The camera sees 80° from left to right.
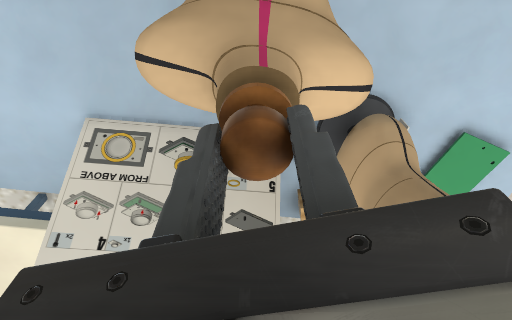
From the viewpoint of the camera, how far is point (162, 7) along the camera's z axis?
535mm

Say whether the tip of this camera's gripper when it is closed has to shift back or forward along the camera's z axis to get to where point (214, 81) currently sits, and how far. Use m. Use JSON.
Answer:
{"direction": "forward", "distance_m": 0.048}

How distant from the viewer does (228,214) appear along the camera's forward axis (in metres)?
0.584

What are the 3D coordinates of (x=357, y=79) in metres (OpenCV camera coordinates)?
(0.075, -0.059, 0.225)

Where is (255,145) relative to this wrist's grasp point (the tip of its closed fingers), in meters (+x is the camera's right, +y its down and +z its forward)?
(-0.001, 0.008, -0.024)

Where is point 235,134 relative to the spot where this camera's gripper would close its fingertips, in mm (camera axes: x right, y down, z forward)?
(-9, 3, -22)

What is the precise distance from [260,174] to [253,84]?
4.7 centimetres

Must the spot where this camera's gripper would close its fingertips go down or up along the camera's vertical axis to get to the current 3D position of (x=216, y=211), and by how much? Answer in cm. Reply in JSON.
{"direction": "down", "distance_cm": 3.3}

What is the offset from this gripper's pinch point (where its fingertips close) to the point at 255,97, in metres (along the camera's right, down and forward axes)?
(-0.001, -0.017, -0.001)

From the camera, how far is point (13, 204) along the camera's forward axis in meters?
1.761

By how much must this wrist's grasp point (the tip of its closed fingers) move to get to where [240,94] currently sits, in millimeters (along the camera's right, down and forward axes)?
(-8, -19, 0)

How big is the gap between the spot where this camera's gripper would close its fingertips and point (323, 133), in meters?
0.044

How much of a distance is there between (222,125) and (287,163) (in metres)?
0.044

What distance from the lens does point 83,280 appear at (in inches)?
2.65

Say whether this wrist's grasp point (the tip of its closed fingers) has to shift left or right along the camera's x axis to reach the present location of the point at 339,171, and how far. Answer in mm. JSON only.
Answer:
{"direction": "right", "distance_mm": 26}

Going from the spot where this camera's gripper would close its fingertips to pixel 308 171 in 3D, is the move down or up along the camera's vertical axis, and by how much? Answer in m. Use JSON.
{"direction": "down", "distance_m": 0.018}

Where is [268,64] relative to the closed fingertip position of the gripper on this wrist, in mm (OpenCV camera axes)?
(7, -39, 16)

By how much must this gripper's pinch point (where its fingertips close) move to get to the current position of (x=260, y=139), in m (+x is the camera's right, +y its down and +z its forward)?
(0.002, 0.005, -0.025)

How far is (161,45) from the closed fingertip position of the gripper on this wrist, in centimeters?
10.9

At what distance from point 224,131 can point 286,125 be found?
1.09 inches
